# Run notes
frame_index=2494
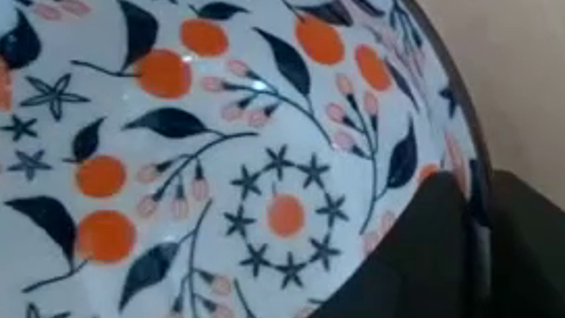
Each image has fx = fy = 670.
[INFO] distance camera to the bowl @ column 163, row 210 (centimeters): 15.5
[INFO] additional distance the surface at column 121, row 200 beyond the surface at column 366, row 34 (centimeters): 3.2
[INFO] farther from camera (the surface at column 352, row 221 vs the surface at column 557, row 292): surface at column 352, row 221
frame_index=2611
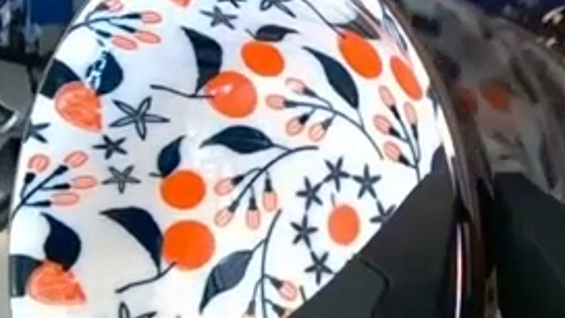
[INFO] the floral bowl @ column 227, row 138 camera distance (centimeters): 17.3
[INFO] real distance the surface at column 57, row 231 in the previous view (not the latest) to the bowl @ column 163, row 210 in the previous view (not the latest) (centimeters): 2.2
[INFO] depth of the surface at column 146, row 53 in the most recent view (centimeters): 16.7
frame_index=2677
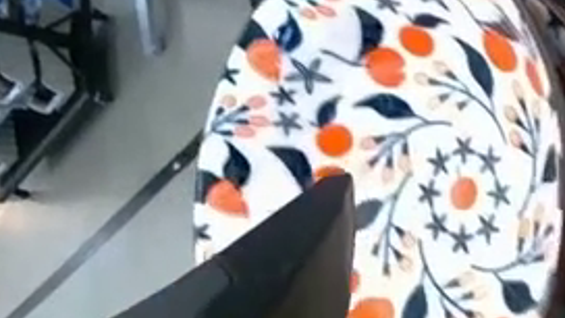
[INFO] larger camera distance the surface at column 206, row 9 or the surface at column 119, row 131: surface at column 119, row 131
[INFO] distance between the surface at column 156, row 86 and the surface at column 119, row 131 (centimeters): 29.9
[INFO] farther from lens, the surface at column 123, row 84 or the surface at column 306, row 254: surface at column 123, row 84
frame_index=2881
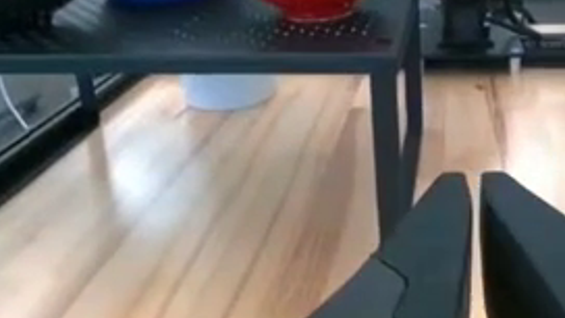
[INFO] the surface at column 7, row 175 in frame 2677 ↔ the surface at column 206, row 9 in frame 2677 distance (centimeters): 145.5
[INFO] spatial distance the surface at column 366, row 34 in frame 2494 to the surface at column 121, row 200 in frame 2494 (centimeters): 6.7
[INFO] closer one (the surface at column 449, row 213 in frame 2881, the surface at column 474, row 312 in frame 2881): surface at column 449, row 213 in frame 2881
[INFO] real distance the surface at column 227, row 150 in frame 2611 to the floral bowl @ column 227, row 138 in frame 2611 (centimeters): 0.3
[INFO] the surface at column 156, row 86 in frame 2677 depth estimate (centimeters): 259.2
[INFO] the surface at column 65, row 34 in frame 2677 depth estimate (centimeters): 295.5
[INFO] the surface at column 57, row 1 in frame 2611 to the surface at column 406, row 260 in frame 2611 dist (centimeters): 337.3
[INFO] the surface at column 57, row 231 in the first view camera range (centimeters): 15.5
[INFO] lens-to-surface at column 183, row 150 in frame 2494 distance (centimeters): 15.4
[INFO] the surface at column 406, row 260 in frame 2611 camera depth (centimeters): 7.4
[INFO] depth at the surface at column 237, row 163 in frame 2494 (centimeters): 15.0
